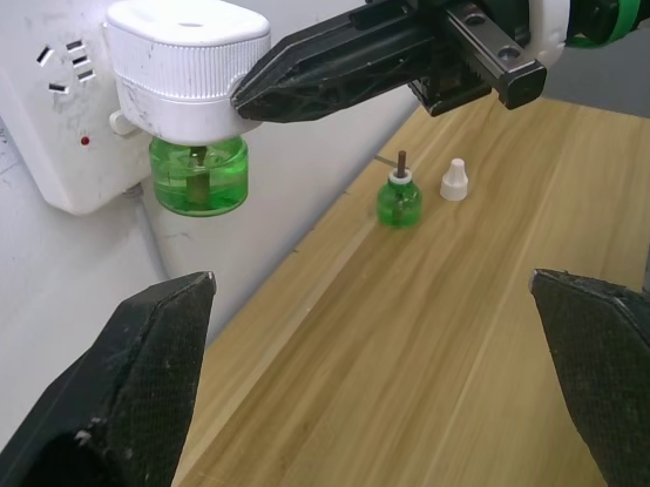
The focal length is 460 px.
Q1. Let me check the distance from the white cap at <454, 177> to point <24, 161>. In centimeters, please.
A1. roughly 38.3cm

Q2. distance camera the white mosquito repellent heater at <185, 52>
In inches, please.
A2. roughly 6.2in

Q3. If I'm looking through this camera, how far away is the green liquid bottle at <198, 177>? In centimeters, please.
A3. roughly 19.2cm

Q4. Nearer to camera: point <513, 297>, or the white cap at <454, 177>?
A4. point <513, 297>

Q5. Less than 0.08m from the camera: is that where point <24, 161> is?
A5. no

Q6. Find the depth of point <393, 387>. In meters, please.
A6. roughly 0.349m

